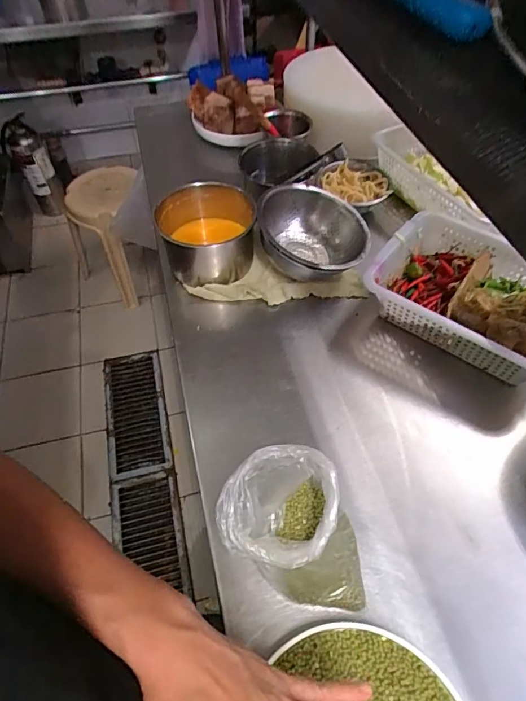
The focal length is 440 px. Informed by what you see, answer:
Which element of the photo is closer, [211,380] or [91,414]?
[211,380]

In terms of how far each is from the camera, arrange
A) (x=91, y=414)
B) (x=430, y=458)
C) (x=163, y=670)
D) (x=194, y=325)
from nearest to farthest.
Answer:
(x=163, y=670)
(x=430, y=458)
(x=194, y=325)
(x=91, y=414)

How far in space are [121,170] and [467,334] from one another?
56.11 inches

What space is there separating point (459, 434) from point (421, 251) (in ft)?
1.12

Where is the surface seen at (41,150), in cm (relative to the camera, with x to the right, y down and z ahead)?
(-97.5, -88.1, 195.9)

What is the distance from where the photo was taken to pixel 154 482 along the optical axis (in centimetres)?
146.0

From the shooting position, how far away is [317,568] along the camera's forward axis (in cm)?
49.3

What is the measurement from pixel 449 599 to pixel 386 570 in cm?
7.4

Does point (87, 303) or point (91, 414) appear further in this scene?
point (87, 303)

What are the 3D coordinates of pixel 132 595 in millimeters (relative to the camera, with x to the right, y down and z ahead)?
(-93, 175, 318)

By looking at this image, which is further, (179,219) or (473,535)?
(179,219)

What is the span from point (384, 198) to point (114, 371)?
1251mm

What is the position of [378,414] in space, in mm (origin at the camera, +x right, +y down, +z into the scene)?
(171, 95, 658)

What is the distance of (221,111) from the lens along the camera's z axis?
3.352 feet

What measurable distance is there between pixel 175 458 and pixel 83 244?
1.02 meters

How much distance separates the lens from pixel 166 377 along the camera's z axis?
1727 mm

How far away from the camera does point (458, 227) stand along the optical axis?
76.9 cm

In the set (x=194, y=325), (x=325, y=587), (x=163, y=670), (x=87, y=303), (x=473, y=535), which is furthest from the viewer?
(x=87, y=303)

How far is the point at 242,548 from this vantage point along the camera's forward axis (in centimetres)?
44.4

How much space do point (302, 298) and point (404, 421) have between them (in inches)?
11.04

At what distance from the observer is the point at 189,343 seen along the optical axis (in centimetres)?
74.8

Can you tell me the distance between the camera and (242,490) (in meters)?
0.46

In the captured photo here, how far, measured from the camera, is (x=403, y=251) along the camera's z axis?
29.49 inches
